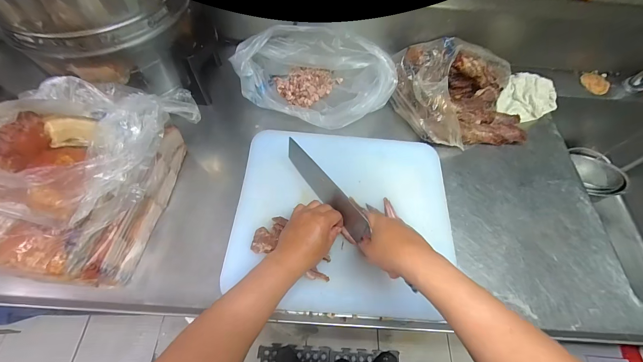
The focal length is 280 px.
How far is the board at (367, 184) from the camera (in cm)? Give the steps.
Edges: (223, 259), (456, 257)
True size ≈ 43.7 cm
Apparent size = √((456 − 223)² + (259 − 257)²) = 233 px
Distance from the camera = focal length × true size / apparent size = 280 × 43.7 / 233 = 52.5 cm
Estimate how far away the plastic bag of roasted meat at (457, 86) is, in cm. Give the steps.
Edges: (399, 114), (516, 115)
True size ≈ 26.2 cm
Apparent size = √((516 − 399)² + (115 − 114)²) = 117 px
Distance from the camera = focal length × true size / apparent size = 280 × 26.2 / 117 = 62.7 cm
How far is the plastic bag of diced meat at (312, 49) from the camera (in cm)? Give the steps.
Edges: (237, 45), (390, 97)
True size ≈ 36.2 cm
Apparent size = √((390 − 237)² + (97 − 45)²) = 162 px
Distance from the camera = focal length × true size / apparent size = 280 × 36.2 / 162 = 62.6 cm
